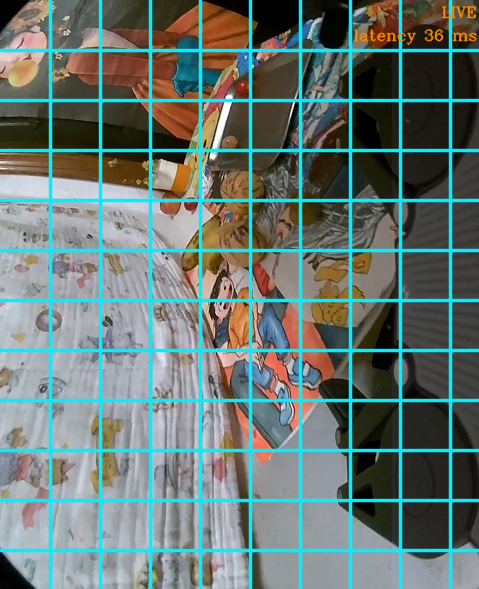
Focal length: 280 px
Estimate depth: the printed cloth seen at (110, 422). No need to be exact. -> 0.21 m from the camera.
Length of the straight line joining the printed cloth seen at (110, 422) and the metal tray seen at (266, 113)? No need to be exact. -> Around 0.44 m.
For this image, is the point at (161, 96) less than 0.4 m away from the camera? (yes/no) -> No
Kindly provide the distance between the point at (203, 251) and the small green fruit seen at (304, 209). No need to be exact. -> Somewhere around 0.20 m.
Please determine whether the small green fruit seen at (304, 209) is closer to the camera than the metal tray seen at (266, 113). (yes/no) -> Yes
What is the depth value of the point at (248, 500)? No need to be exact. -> About 0.21 m from the camera.
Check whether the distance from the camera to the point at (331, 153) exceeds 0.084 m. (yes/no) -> Yes
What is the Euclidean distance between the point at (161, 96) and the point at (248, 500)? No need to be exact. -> That's roughly 1.12 m.
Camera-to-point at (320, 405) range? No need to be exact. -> It's 0.21 m away.
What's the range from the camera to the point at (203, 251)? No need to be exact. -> 0.39 m, roughly.
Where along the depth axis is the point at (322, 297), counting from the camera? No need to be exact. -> I'd estimate 0.21 m.
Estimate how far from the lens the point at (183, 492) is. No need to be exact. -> Its depth is about 0.18 m.
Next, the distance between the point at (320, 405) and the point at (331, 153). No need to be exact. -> My estimate is 0.22 m.
